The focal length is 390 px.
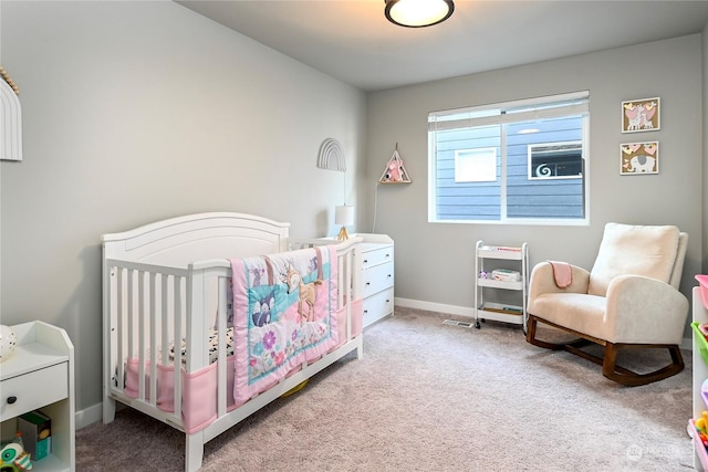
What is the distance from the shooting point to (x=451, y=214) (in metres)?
4.02

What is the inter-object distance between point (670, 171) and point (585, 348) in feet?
4.85

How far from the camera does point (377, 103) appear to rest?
4242mm

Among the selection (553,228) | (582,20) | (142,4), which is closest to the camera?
(142,4)

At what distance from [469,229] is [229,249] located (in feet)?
7.63

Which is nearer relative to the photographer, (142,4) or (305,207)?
(142,4)

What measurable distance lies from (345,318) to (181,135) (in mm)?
1558

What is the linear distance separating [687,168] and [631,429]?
2086 mm

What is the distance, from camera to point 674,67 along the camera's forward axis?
290 centimetres

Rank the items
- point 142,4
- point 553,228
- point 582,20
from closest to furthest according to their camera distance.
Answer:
point 142,4 → point 582,20 → point 553,228

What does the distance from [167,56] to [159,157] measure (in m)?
0.60

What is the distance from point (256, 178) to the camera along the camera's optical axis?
2.90 metres

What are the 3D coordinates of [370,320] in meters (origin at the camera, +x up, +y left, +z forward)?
(-0.75, -0.14, 3.47)

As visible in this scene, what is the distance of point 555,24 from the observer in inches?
105

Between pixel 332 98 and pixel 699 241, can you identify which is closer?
pixel 699 241

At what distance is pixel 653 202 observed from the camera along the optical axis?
9.84 ft

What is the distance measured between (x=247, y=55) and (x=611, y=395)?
125 inches

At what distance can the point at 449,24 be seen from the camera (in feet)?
8.70

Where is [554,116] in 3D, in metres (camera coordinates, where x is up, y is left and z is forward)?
(1.04, -1.75, 3.39)

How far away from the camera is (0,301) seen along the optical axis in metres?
1.66

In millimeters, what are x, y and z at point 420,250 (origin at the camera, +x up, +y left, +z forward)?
(-150, -698, 4066)

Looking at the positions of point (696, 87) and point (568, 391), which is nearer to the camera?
point (568, 391)

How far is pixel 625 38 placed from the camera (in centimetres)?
288
